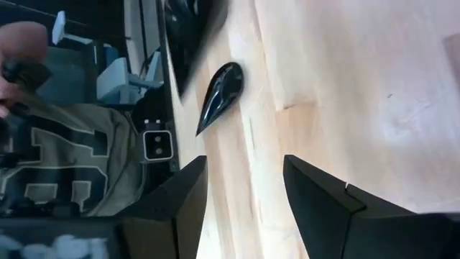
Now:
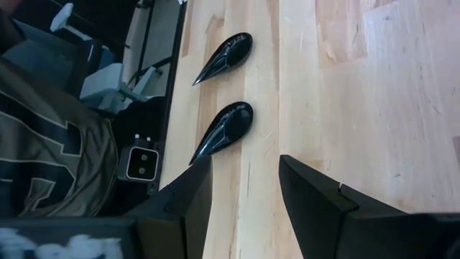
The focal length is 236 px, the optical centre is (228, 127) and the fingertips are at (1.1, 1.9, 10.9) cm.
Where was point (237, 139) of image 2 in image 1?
[234, 99]
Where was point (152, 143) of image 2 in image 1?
[162, 124]
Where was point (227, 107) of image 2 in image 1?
[218, 71]
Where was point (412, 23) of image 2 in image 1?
out of view
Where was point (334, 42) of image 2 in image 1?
out of view
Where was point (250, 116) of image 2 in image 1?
[240, 75]
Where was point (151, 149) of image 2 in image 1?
[162, 130]
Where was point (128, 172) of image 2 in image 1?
[146, 155]
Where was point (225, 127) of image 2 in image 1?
[221, 91]
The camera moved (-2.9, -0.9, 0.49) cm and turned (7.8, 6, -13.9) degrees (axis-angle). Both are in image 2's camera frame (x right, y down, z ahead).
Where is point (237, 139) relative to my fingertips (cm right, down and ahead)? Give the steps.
In image 1: (234, 99)
Lens distortion: small
With the camera's turn undone = (234, 99) rotated by (-7.8, -6, 13.9) degrees = (212, 130)
Disparity in x = 212 - 237 = -25 px
Pixels from centre = 212 - 228 = -16 px
Depth = (focal length · move right - pixels from centre · move ahead) / disparity = (236 · (-2.9) - (-16) · 0.49) / (-25) = (-684.4 - (-7.84)) / (-25) = -676.56 / (-25) = 27.1 cm
Right of the camera = (x - centre x) · depth / focal length = (237 - 228) · 27.1 / 236 = 1.0 cm
Down from the camera = (y - centre y) · depth / focal length = (139 - 127) · 27.1 / 236 = 1.4 cm
Offset = (right, down, depth) - fingertips = (1.0, 1.4, 27.1) - (1.1, 1.9, 10.9) = (-0.1, -0.5, 16.2) cm
If I closed now, would that point be between the fingertips? no
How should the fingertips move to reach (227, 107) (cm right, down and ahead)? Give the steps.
In image 1: (218, 71)
Lens distortion: small
With the camera's turn undone = (218, 71) rotated by (-7.8, -6, 13.9) degrees = (204, 100)
Disparity in x = 204 - 227 = -23 px
Pixels from centre = 204 - 228 = -24 px
Depth = (focal length · move right - pixels from centre · move ahead) / disparity = (236 · (-2.9) - (-24) · 0.49) / (-23) = (-684.4 - (-11.76)) / (-23) = -672.64 / (-23) = 29.2 cm
Right of the camera = (x - centre x) · depth / focal length = (227 - 228) · 29.2 / 236 = -0.1 cm
Down from the camera = (y - centre y) · depth / focal length = (107 - 127) · 29.2 / 236 = -2.5 cm
Offset = (right, down, depth) - fingertips = (-0.1, -2.5, 29.2) - (1.1, 1.9, 10.9) = (-1.2, -4.4, 18.3) cm
If I closed now, would that point be between the fingertips? no
